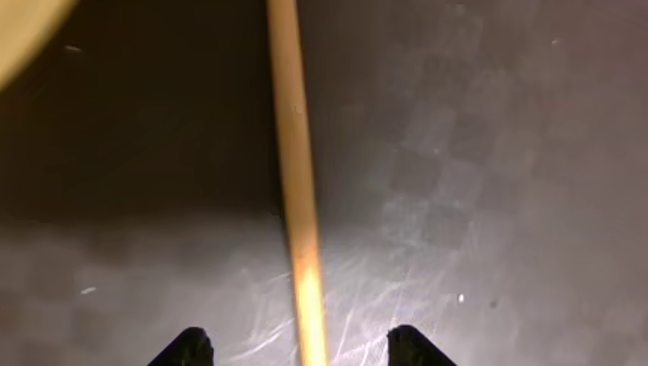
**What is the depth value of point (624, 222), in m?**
about 0.143 m

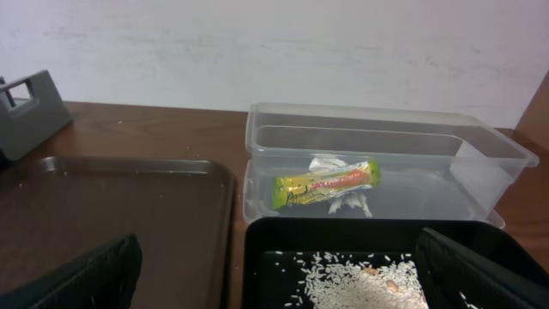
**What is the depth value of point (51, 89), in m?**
about 0.480 m

